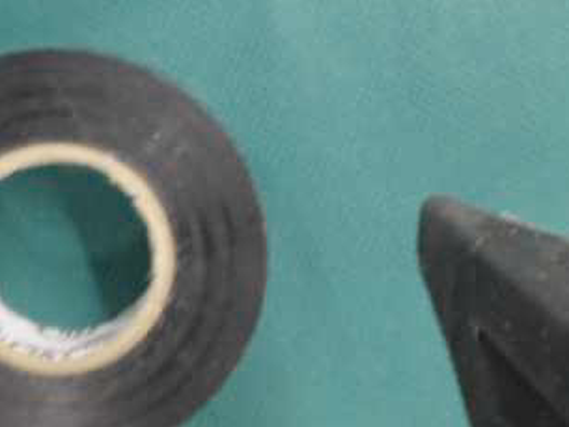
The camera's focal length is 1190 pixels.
Input: From this vantage point, how far off is the spot at pixel (x=437, y=170) in metres?
Output: ~0.21 meters.
Input: The spot at pixel (x=512, y=267) or the spot at pixel (x=485, y=0), which one's closer?
Output: The spot at pixel (x=512, y=267).
Input: Estimate how far from the lens the spot at pixel (x=420, y=258) is. Measure in metres.
Output: ~0.17 meters.
Input: Depth reading at the spot at pixel (x=249, y=148) in metres?
Output: ~0.21 meters.
Input: What distance separates the spot at pixel (x=112, y=338) from the camera in metres?
Output: ~0.19 meters.
